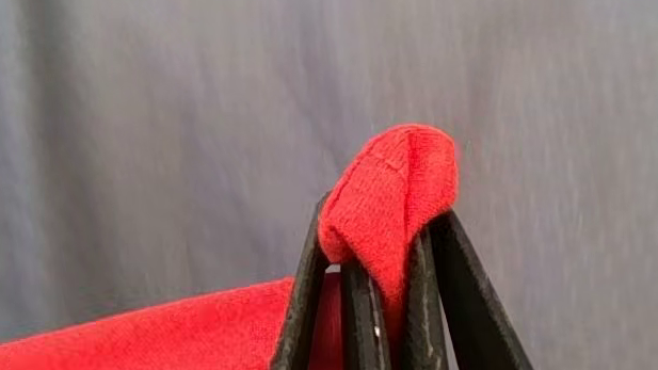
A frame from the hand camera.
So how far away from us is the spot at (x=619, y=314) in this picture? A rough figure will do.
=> ~0.20 metres
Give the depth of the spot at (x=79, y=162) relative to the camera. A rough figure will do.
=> ~0.21 metres
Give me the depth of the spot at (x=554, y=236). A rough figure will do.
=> ~0.21 metres
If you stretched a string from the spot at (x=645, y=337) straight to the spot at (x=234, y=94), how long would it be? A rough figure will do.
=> ~0.14 metres
